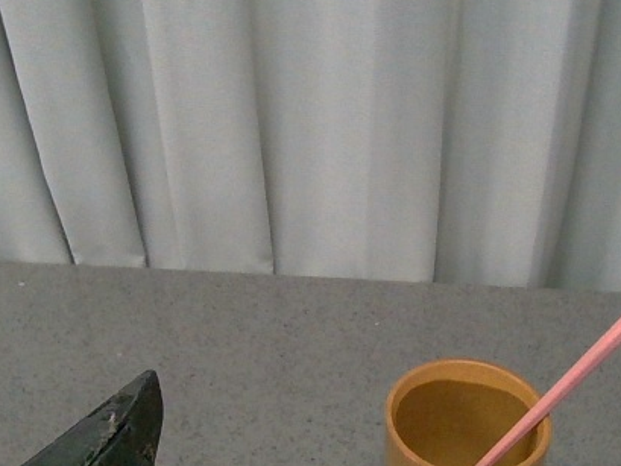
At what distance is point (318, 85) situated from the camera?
569 millimetres

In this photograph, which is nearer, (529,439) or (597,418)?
(529,439)

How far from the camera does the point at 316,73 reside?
56.5 centimetres

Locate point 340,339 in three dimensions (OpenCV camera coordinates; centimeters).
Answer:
(2.8, 9.8, 55.6)

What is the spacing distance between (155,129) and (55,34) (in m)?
0.120

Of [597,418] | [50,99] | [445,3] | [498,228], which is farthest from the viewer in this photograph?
[498,228]

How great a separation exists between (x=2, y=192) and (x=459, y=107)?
479 mm

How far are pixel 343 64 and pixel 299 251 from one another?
0.212 metres

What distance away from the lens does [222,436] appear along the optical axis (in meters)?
0.461

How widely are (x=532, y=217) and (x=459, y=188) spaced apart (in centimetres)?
8.1

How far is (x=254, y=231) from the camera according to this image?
635 mm

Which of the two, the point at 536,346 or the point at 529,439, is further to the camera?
the point at 536,346

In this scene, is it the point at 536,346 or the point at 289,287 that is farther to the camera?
the point at 289,287

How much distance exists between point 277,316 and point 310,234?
103 millimetres

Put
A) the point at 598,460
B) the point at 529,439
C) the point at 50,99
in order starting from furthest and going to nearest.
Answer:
the point at 50,99
the point at 598,460
the point at 529,439

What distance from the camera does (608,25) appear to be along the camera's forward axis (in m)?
0.545

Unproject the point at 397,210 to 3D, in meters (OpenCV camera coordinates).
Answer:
(0.086, -0.022, 0.597)

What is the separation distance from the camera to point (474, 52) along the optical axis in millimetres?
562

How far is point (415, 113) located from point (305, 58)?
0.370 ft

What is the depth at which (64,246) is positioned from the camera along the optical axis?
68.4 centimetres

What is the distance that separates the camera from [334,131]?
1.902 ft

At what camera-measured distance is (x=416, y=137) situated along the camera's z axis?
0.563 metres

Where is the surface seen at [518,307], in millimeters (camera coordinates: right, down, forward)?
(208, 75, 591)
